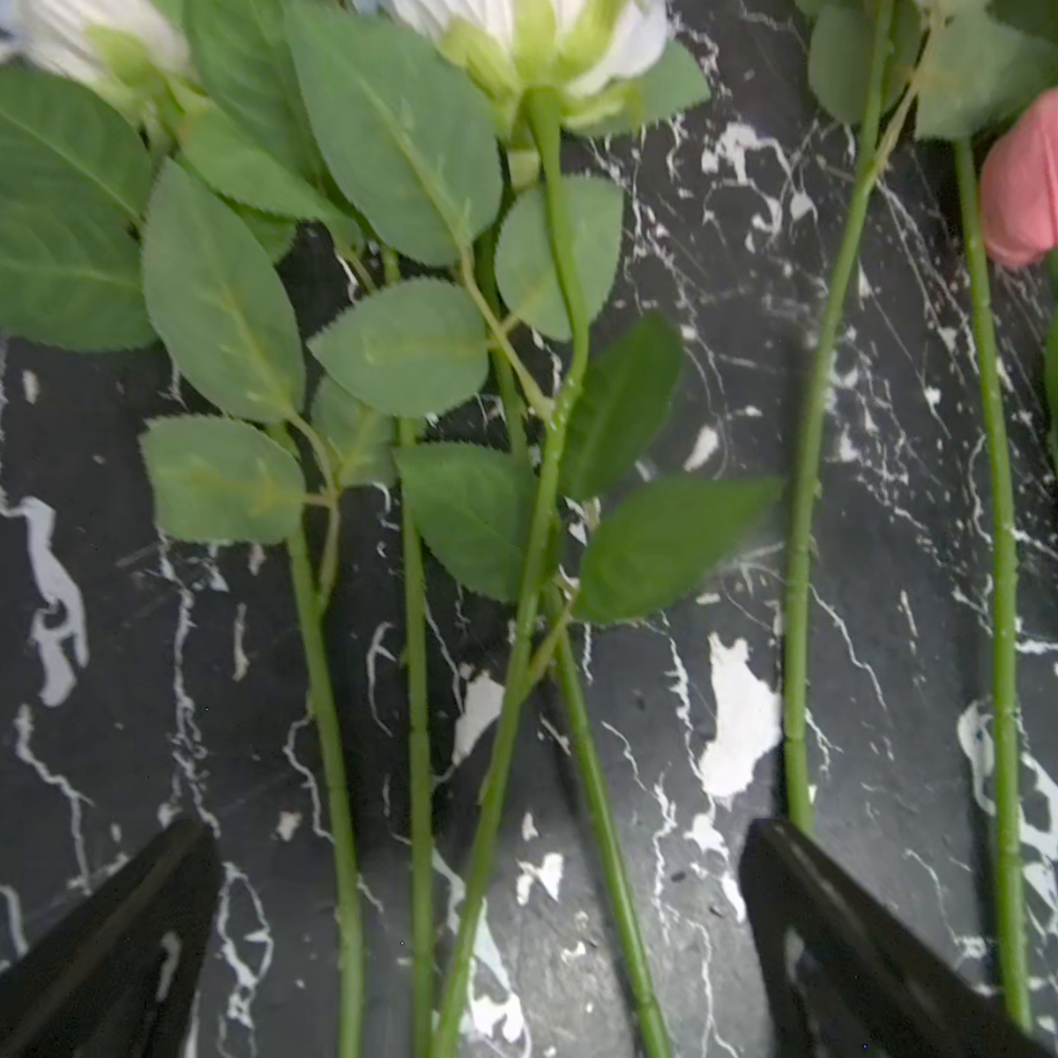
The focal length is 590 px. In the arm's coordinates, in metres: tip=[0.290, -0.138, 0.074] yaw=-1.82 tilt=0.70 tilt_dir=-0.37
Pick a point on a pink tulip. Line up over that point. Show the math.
Pink tulip: pixel (1051, 174)
Spot straight below the gripper: (460, 777)
Error right in the picture ≈ 0.174 m
Error up in the picture ≈ 0.160 m
Picture right, in the arm's axes = (cos(yaw), sin(yaw)) = (cos(-1.82), sin(-1.82)) = (-0.247, -0.969)
Picture up, in the arm's axes = (-sin(yaw), cos(yaw)) = (0.969, -0.247)
Move = error right · picture right + error up · picture up = 0.174 · (-0.247, -0.969) + 0.160 · (0.969, -0.247) = (0.112, -0.208) m
Goal = tip + move = (0.290, -0.138) + (0.112, -0.208) = (0.402, -0.346) m
Distance to move = √(0.112² + (-0.208)²) = 0.236 m
Lined up before the move (within 0.02 m)? 0.236 ≥ 0.02, so no
